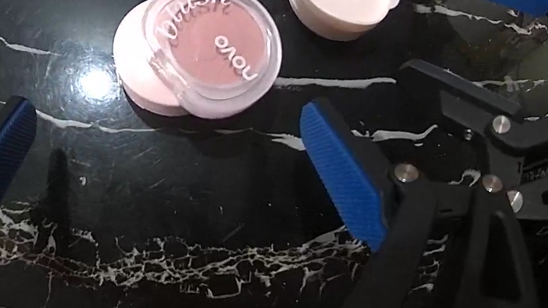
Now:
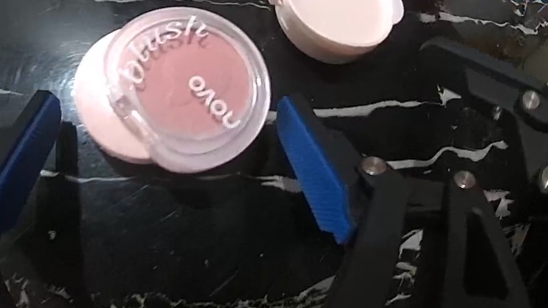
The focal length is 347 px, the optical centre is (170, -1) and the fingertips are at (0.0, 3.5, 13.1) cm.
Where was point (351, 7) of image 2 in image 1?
out of view
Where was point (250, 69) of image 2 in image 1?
[265, 34]
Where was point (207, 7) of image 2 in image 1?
out of view
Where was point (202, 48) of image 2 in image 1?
[225, 14]
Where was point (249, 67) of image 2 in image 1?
[264, 32]
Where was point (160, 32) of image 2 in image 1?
out of view
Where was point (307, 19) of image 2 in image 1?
out of view
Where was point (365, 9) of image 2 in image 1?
out of view
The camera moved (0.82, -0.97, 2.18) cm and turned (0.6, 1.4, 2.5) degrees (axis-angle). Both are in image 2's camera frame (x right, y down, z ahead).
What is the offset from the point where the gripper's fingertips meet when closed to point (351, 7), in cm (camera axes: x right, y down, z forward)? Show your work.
Match in image 1: out of view, so can't triangulate
Depth ~ 14.0 cm
Right of the camera ~ 8.1 cm
Down from the camera ~ 0.4 cm
Offset = (right, down, depth) - fingertips = (8.1, 0.4, 14.0) - (0.0, 3.5, 13.1) = (8.1, -3.1, 0.9) cm
Would the fingertips close on that exact spot? no
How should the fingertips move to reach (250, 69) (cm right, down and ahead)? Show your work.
Match in image 1: (265, 34)
Lens distortion: small
Corrected for the turn = (265, 34) rotated by (-0.6, -1.4, -2.5) degrees = (258, 33)
Shift in y = 33 - 69 = -36 px
Pixels from centre = 33 - (-1) = 34 px
Depth = (focal length * move down - pixels from centre * move ahead) / shift = (347 * (-0.97) - 34 * 2.18) / (-36) = (-336.59 - 74.12) / (-36) = -410.71 / (-36) = 11.4 cm
Right of the camera = (x - centre x) * depth / focal length = (250 - 170) * 11.4 / 347 = 2.6 cm
Down from the camera = (y - centre y) * depth / focal length = (69 - (-1)) * 11.4 / 347 = 2.3 cm
Offset = (right, down, depth) - fingertips = (2.6, 2.3, 11.4) - (0.0, 3.5, 13.1) = (2.6, -1.2, -1.7) cm
Would the fingertips close on that exact spot? maybe
